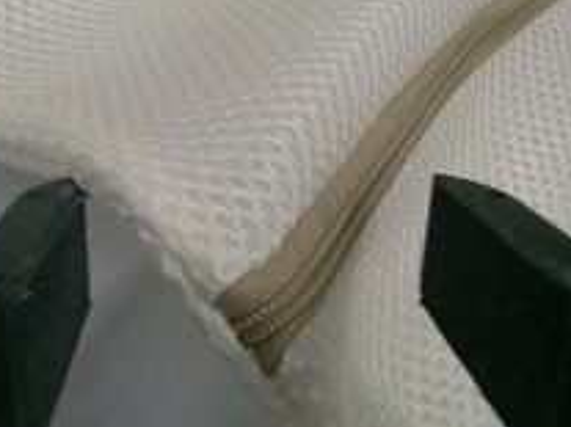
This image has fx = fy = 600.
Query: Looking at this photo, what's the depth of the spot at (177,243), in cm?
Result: 9.2cm
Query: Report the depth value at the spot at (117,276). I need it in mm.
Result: 122mm
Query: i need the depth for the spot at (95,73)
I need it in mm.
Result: 136mm
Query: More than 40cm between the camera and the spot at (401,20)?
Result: no
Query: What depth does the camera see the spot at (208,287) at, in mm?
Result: 94mm
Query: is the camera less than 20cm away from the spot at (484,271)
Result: yes
